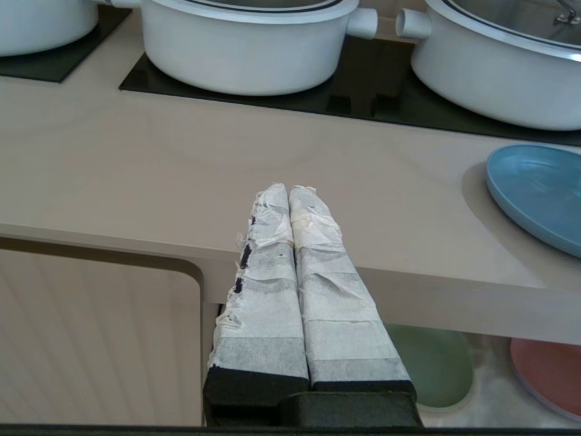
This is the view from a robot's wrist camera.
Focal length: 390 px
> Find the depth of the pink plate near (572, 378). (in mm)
~744 millimetres
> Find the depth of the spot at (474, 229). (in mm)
~396 millimetres
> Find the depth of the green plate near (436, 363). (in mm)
~732 millimetres
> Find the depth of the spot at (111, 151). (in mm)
~395 millimetres
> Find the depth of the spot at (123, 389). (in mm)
~515 millimetres
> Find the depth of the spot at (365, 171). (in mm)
~440 millimetres
